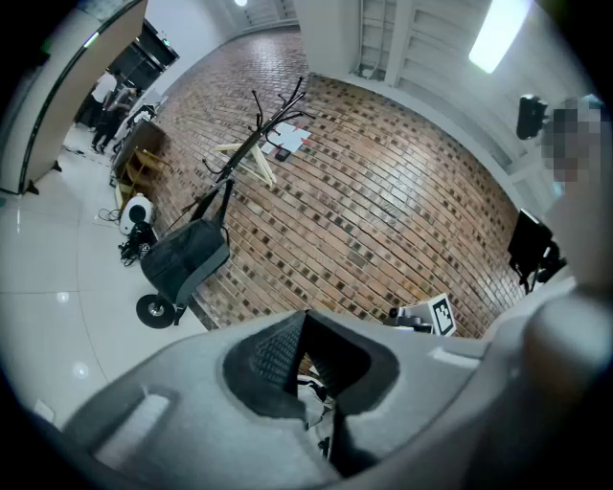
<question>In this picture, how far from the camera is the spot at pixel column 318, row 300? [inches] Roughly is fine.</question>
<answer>32 in</answer>
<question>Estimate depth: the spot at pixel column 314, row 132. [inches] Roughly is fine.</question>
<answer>36 in</answer>
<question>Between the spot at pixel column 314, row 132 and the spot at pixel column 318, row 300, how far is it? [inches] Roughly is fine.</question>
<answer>46 in</answer>
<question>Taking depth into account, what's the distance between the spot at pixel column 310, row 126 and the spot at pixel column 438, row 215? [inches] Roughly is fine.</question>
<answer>43 in</answer>
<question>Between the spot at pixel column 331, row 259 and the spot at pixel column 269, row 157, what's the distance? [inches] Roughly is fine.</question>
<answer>33 in</answer>
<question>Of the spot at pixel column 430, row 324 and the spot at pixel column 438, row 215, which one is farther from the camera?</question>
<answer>the spot at pixel column 438, row 215</answer>
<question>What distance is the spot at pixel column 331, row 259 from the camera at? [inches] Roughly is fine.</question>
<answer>32 in</answer>
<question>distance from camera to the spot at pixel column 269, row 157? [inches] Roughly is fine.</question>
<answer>37 in</answer>
